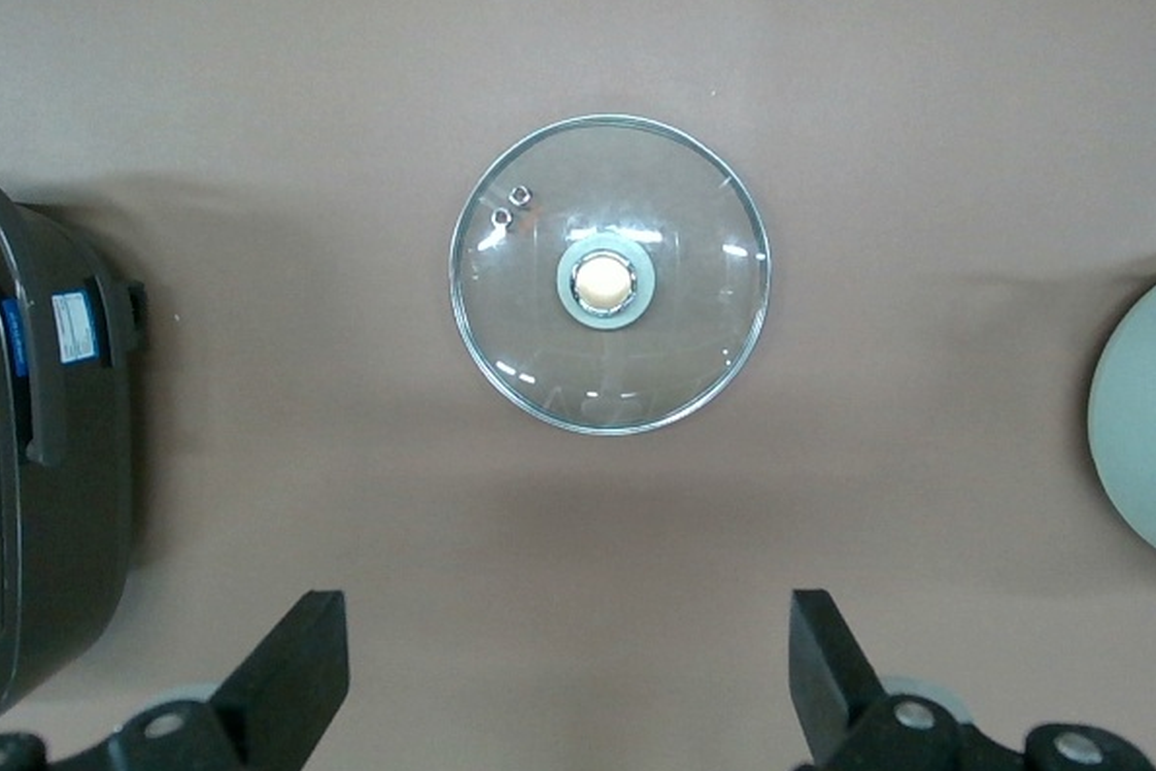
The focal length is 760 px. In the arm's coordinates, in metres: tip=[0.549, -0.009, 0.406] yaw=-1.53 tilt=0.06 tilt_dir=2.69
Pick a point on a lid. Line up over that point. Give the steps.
Lid: pixel (614, 261)
Going straight down, the gripper lands at: (621, 327)
Gap right in the picture ≈ -0.002 m
Gap up in the picture ≈ 0.053 m
Picture right, in the arm's axes = (cos(yaw), sin(yaw)) = (cos(-1.53), sin(-1.53)) = (0.041, -0.999)
Picture up, in the arm's axes = (-sin(yaw), cos(yaw)) = (0.999, 0.041)
Move = gap right · picture right + gap up · picture up = -0.002 · (0.041, -0.999) + 0.053 · (0.999, 0.041) = (0.053, 0.004) m
Goal = tip + move = (0.549, -0.009) + (0.053, 0.004) = (0.602, -0.005) m
Length of the move = √(0.053² + 0.004²) = 0.053 m
Lined up before the move (within 0.02 m)? 0.053 ≥ 0.02, so no
